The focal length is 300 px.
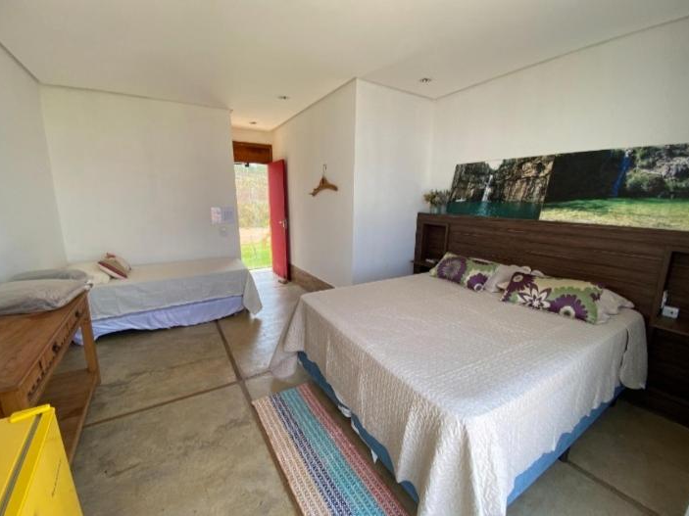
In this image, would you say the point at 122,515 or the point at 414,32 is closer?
the point at 122,515

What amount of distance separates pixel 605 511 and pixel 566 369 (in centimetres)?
70

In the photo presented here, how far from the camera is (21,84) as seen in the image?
107 inches

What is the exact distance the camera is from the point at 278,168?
16.4 feet

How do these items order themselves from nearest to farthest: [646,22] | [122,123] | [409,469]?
1. [409,469]
2. [646,22]
3. [122,123]

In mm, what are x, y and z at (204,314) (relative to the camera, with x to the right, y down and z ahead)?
(-1613, 654, 3443)

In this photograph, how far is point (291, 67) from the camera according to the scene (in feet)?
8.99

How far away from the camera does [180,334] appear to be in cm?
320

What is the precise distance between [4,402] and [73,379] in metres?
1.35

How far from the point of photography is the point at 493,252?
295 centimetres

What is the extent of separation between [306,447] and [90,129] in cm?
404

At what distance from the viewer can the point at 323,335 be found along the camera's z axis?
200cm

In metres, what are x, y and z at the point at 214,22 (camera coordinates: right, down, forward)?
(-0.88, -1.60, 2.02)

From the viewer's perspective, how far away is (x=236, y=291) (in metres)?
3.53

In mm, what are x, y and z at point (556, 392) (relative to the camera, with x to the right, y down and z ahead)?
(970, 615, 1380)

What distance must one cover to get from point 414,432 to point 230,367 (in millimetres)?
1859

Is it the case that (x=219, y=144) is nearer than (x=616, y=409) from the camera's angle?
No

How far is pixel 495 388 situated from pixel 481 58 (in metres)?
2.60

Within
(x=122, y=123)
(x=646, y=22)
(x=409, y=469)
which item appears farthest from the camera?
(x=122, y=123)

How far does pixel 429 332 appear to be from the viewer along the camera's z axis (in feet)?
5.90

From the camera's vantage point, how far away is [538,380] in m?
1.34

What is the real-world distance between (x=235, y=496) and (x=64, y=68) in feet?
12.4
